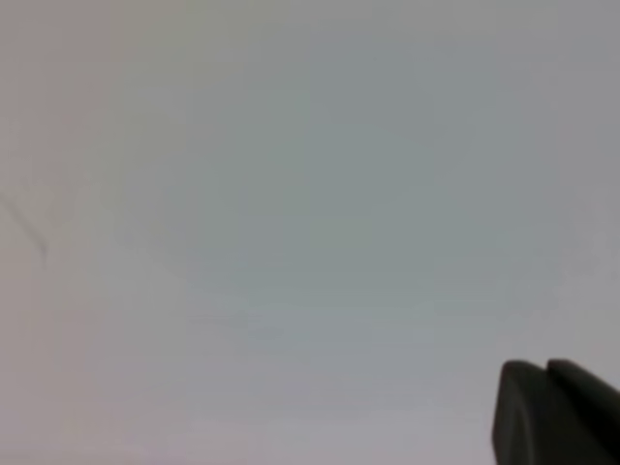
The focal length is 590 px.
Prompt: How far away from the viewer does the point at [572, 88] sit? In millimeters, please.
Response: 438 mm

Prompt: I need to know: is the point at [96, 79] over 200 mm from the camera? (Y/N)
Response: Y

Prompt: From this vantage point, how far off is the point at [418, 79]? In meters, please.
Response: 0.445 m

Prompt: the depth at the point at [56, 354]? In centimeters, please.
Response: 53.7 cm

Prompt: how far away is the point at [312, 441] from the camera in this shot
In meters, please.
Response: 0.577 m

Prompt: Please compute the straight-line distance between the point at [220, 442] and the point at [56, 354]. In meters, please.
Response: 0.175 m

